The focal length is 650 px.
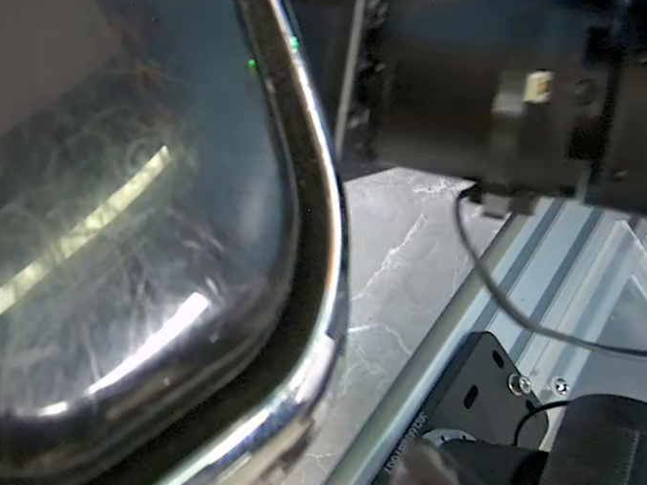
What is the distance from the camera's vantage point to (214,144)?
9.4cm

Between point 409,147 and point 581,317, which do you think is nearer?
point 409,147

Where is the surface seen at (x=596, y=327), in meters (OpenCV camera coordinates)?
(0.177, 0.049, 0.576)

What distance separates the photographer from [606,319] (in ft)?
1.926

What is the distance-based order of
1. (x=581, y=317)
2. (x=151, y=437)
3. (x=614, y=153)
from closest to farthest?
(x=151, y=437), (x=614, y=153), (x=581, y=317)

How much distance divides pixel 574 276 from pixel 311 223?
1.616 feet

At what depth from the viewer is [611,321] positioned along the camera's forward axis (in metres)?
0.590

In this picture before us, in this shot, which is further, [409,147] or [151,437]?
[409,147]

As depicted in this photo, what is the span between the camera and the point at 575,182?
213mm

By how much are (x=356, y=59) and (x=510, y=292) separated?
1.162 feet

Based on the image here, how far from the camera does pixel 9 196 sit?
7.3 centimetres

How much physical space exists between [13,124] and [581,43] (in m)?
0.166

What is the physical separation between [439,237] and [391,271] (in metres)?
0.052

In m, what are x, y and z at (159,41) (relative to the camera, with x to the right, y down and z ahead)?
(-0.022, -0.026, 0.088)

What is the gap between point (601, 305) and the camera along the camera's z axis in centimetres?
58.5

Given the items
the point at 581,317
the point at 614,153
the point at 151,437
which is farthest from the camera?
the point at 581,317

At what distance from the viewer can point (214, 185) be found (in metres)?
0.094

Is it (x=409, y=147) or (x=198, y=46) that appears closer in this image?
(x=198, y=46)

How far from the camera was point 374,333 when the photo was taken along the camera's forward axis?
439 millimetres

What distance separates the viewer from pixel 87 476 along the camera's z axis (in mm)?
82

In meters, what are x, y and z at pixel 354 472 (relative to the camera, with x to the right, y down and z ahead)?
(0.009, 0.115, 0.412)

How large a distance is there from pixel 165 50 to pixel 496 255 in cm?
45.4

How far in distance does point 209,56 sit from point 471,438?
0.382 m
